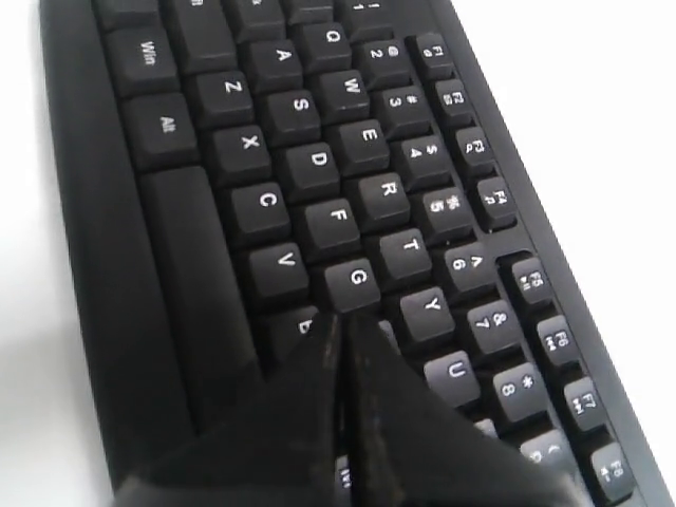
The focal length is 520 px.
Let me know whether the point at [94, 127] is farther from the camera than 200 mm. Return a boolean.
false
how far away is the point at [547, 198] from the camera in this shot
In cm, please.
roughly 21.0 cm
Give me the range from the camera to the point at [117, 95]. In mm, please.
roughly 154 mm
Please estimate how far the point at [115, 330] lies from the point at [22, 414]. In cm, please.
roughly 3.2 cm
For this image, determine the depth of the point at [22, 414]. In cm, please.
roughly 13.4 cm
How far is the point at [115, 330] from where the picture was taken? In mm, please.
roughly 135 mm
